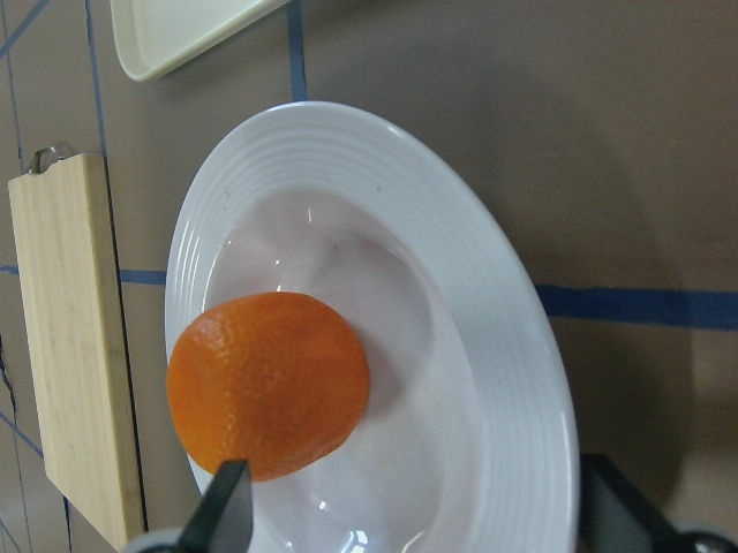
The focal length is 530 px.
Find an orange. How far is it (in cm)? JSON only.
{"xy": [268, 375], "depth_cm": 18.1}
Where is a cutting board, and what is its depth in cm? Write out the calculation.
Pixel: (60, 206)
Edge pixels: (55, 163), (97, 529)
Span in pixels = sqrt((97 - 55)^2 + (529 - 163)^2) = 368 px
True span ≈ 33.3 cm
Distance = focal length * true span / span in pixels = 530 * 33.3 / 368 = 48.0 cm
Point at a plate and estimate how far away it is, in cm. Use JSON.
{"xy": [318, 201], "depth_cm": 20.3}
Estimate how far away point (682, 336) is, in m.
0.14
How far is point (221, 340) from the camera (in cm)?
18.6
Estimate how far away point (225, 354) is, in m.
0.18
